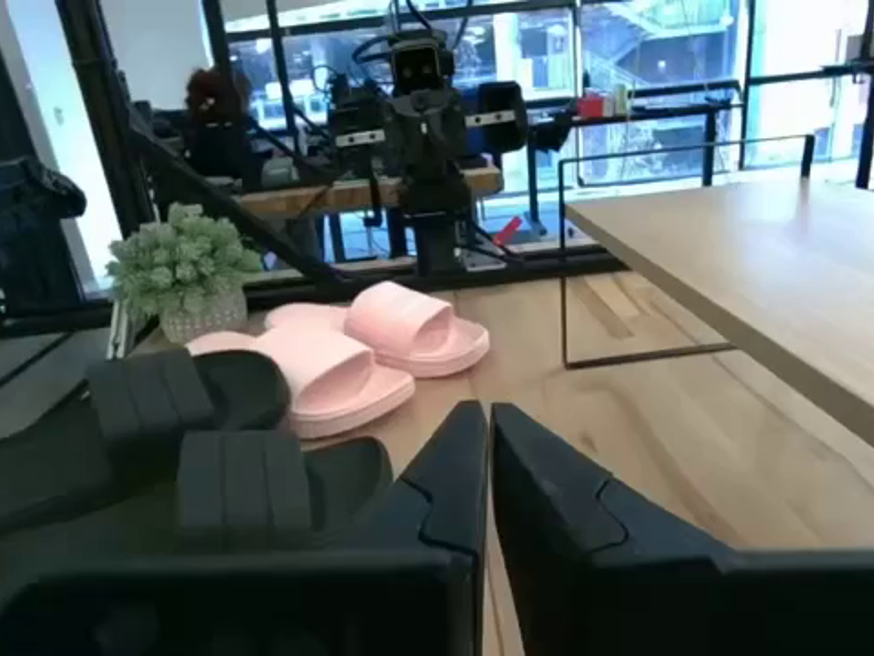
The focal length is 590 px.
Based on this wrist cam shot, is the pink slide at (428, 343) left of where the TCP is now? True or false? true
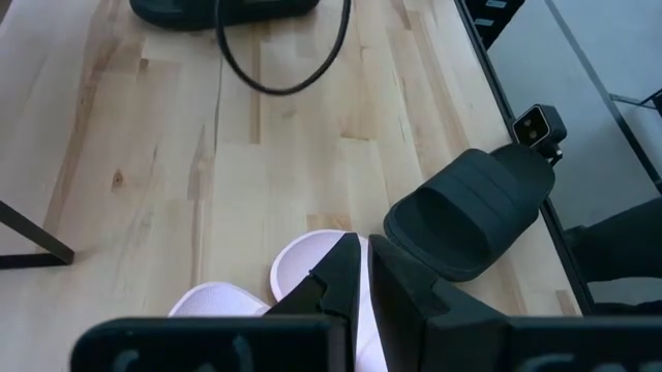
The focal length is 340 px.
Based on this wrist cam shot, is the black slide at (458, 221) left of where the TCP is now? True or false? false
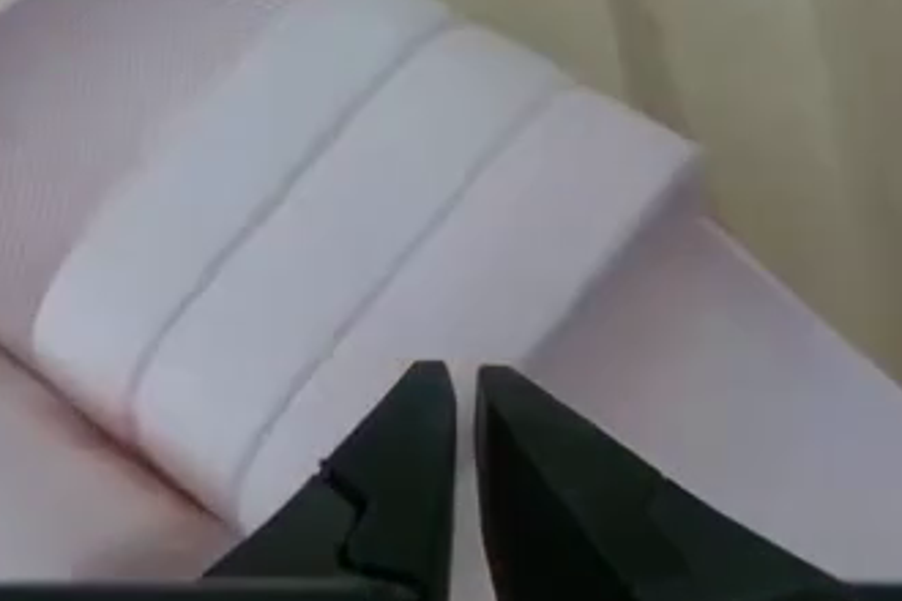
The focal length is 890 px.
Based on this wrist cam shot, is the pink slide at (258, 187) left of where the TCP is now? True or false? true
